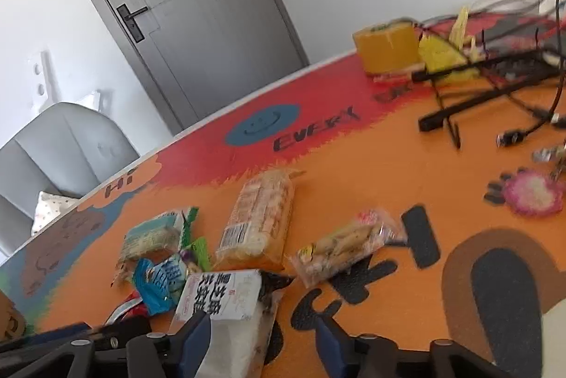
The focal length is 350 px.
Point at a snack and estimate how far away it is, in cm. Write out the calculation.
Pixel: (334, 252)
Endpoints: (338, 229), (355, 262)
Span in pixels = sqrt((355 - 338)**2 + (262 - 229)**2) = 37 px
True span ~ 2.1 cm
Distance from the camera = focal length * true span / span in pixels = 350 * 2.1 / 37 = 19.9 cm
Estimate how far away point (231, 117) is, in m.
0.457
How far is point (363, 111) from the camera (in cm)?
31.8
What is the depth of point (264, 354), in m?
0.167
